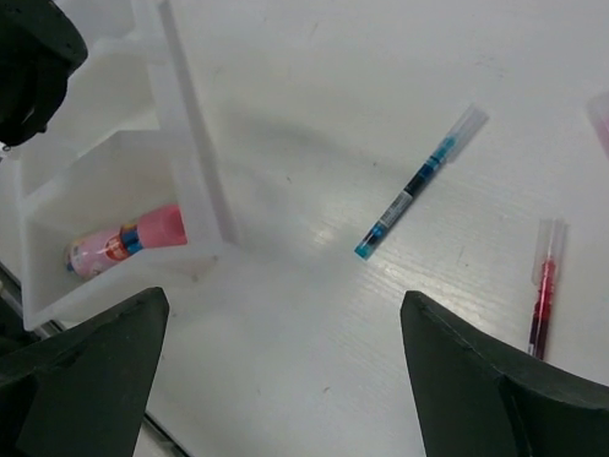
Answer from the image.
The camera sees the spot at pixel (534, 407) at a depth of 65 millimetres.
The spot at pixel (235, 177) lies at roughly 449 millimetres from the camera.
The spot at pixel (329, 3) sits 461 millimetres from the camera.
